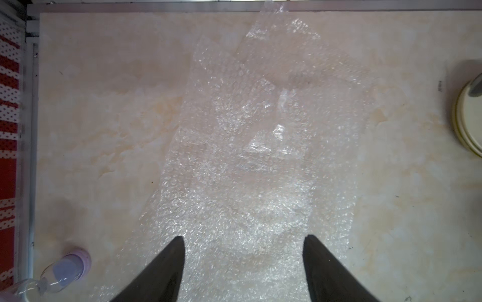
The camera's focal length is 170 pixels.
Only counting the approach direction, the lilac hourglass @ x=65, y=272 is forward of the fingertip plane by 3 inches.
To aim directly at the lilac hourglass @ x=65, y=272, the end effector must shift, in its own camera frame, down.
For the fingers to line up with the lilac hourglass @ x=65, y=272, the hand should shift 10 inches left.
